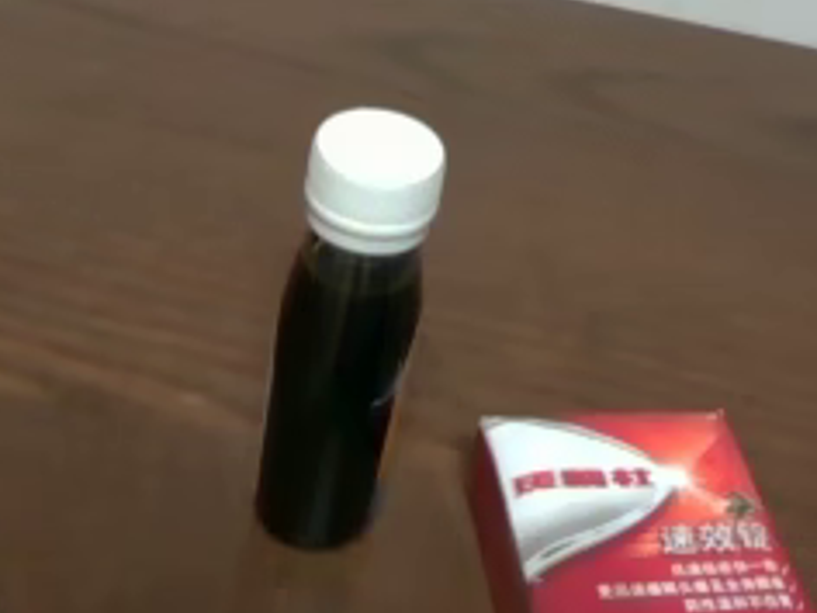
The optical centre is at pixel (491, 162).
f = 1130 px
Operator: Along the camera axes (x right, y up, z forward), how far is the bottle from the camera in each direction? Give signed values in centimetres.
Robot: (-3.1, -3.4, 25.0)
